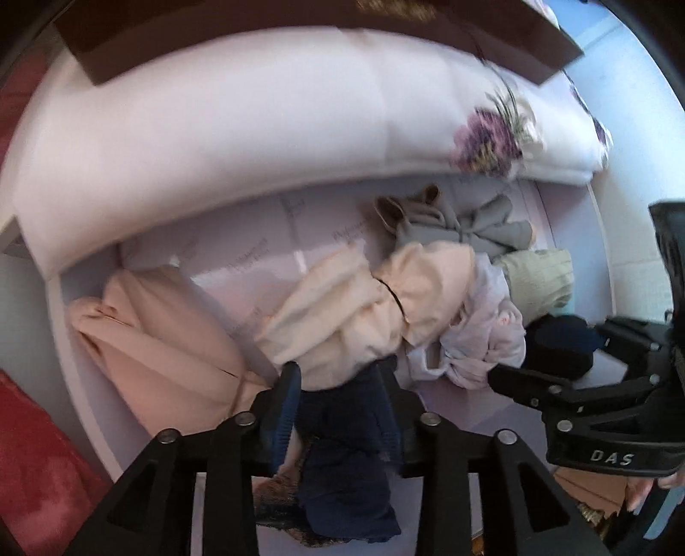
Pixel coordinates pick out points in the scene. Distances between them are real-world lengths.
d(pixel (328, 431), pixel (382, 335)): 6 centimeters
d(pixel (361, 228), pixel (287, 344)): 9 centimeters
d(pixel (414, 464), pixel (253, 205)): 16 centimeters
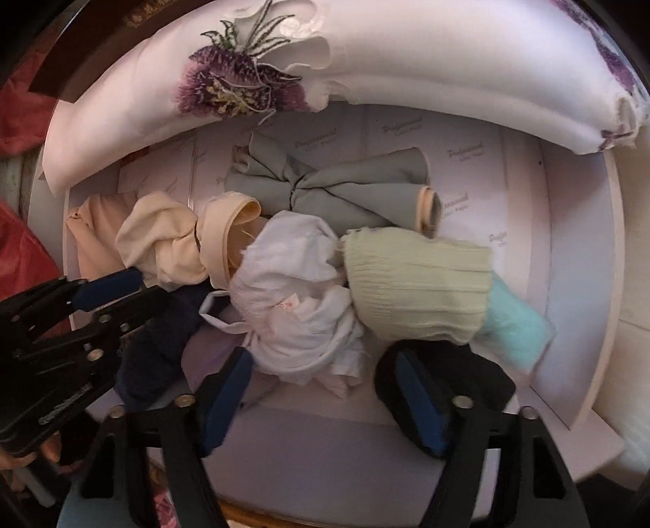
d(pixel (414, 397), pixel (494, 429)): 4 centimeters
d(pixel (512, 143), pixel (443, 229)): 12 centimeters
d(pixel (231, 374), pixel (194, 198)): 22 centimeters
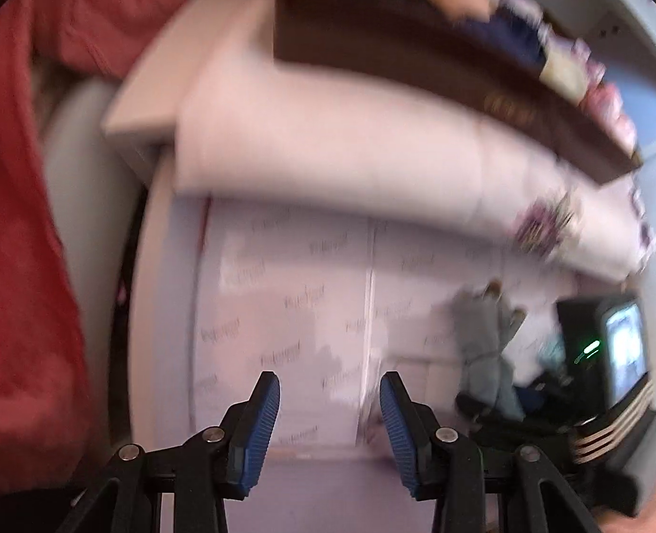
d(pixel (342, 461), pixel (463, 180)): 22 centimeters
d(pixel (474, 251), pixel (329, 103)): 19 centimeters
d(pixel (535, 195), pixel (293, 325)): 19 centimeters
